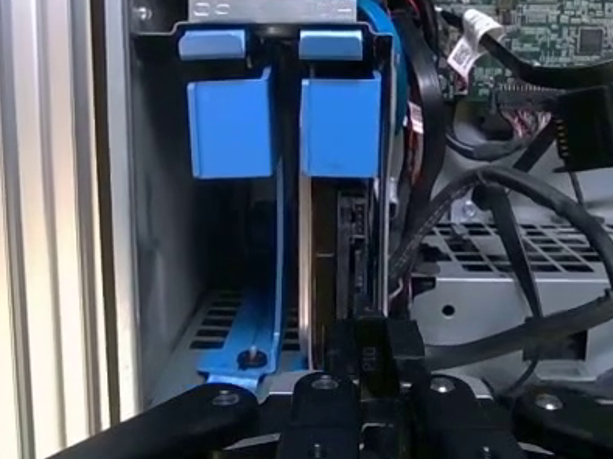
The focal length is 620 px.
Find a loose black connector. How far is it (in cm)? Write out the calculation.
Location: (595, 125)
Opposite edges: (590, 89), (600, 166)
Span in pixels = √((600 - 590)² + (166 - 89)²) = 78 px
Actual span ≈ 1.3 cm
Distance from the camera = focal length × actual span / span in pixels = 620 × 1.3 / 78 = 10.3 cm
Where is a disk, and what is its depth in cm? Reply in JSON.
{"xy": [341, 241], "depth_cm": 17.3}
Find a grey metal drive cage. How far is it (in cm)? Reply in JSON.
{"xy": [271, 10], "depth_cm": 16.0}
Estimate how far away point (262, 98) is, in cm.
16.3
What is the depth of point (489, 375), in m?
0.224
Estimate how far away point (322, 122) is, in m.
0.163
